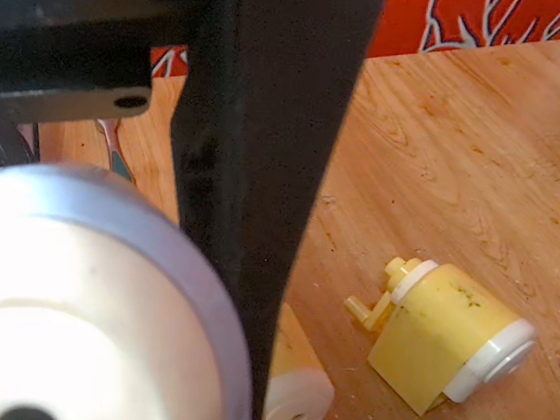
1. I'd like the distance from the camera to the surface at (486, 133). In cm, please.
Approximately 67.5 centimeters
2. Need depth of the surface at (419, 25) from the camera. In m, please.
Approximately 0.831 meters
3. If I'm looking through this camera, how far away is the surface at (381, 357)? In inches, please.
Approximately 16.5 inches
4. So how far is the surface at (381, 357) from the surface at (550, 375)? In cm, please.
Approximately 12.4 centimeters
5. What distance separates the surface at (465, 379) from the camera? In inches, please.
Approximately 14.6 inches
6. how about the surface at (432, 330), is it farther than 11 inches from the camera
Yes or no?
Yes
